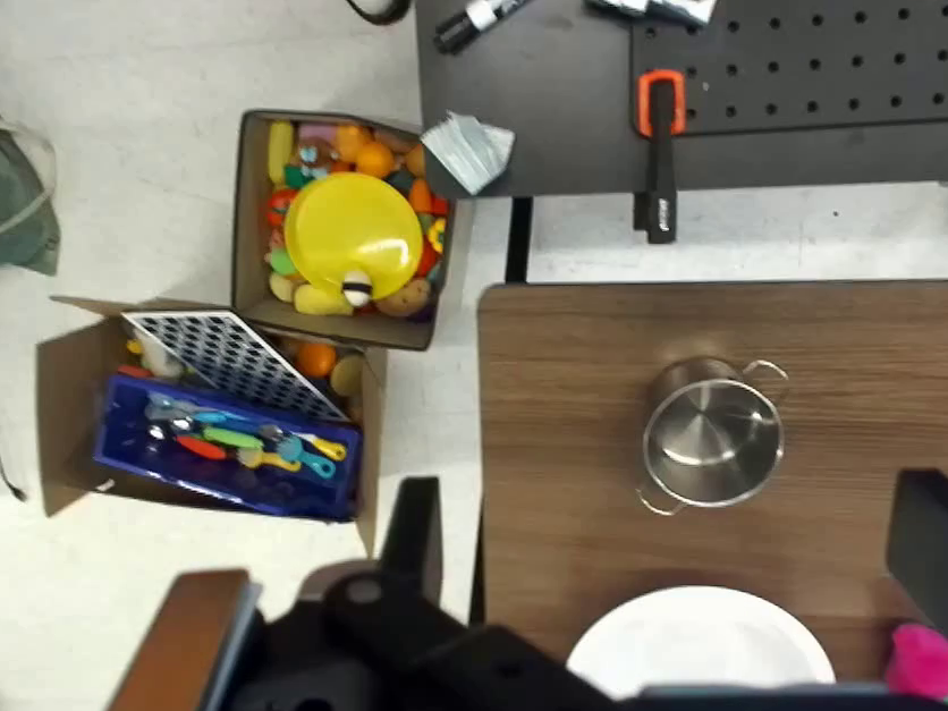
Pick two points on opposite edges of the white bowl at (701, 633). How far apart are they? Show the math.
Real size ≈ 18.6 cm
Opposite edges: (574, 647), (810, 631)
Size in pixels = √((810 − 574)² + (647 − 631)²) = 237 px
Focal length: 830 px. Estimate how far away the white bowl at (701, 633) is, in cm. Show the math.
Depth = focal length × real size ÷ size in pixels = 830 × 18.6 ÷ 237 = 65.1 cm
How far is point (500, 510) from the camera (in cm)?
70.5
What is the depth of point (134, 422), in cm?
141.0
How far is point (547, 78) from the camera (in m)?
0.579
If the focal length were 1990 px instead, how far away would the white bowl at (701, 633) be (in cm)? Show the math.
Depth = focal length × real size ÷ size in pixels = 1990 × 18.6 ÷ 237 = 156.2 cm
